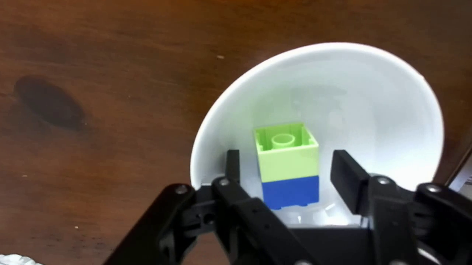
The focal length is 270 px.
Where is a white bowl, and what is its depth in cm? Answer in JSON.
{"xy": [379, 88], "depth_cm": 14.2}
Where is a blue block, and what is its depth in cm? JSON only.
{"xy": [290, 192], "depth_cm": 14.7}
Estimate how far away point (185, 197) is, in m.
0.11
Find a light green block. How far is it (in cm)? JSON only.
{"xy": [287, 162], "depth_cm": 14.1}
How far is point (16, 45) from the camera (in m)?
0.14
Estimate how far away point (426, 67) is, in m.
0.16
